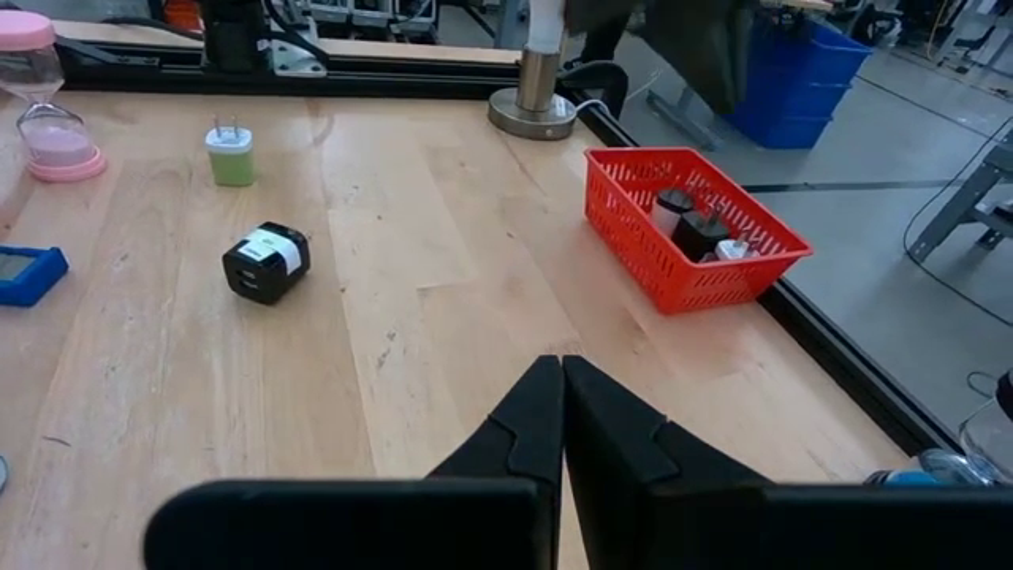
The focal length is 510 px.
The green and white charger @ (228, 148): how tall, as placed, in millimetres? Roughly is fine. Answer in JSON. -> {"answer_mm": 34}
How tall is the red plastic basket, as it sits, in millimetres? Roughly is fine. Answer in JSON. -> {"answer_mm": 56}
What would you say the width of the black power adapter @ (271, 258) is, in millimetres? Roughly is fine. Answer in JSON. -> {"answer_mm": 51}
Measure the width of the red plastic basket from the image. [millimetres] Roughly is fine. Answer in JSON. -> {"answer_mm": 154}
